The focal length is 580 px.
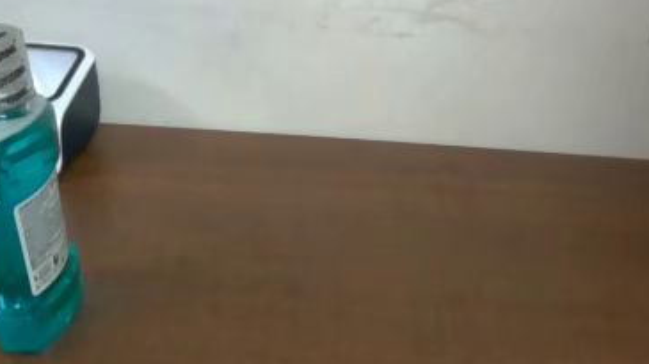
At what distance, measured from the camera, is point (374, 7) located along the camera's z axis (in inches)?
22.74

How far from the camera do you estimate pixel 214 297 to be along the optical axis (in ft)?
1.246

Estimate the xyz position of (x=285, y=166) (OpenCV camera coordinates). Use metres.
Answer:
(-0.039, -0.015, 0.568)

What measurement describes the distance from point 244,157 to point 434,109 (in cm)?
21.1

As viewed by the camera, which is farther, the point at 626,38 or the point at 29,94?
the point at 626,38

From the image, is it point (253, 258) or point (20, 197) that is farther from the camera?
point (253, 258)

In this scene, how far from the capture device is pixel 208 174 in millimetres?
537

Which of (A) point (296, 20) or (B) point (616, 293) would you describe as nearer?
(B) point (616, 293)

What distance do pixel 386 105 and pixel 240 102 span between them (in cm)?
15.7

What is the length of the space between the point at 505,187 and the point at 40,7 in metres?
0.495

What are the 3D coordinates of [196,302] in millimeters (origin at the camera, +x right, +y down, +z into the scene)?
(-84, 79, 373)

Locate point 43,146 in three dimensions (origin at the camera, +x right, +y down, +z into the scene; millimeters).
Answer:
(-143, -18, 291)

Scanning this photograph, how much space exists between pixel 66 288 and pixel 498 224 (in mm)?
342

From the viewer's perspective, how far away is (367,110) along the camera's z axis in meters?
0.628

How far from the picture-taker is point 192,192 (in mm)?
507

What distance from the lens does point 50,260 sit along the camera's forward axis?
0.315 m

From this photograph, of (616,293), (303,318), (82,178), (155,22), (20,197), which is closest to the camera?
(20,197)

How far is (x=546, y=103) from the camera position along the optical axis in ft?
2.048

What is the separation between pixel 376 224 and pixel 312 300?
0.383 ft

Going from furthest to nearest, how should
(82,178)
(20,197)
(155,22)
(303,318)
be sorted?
(155,22) > (82,178) > (303,318) > (20,197)

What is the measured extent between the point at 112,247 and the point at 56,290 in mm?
99

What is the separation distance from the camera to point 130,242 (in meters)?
0.431

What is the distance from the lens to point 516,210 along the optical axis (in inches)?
20.48
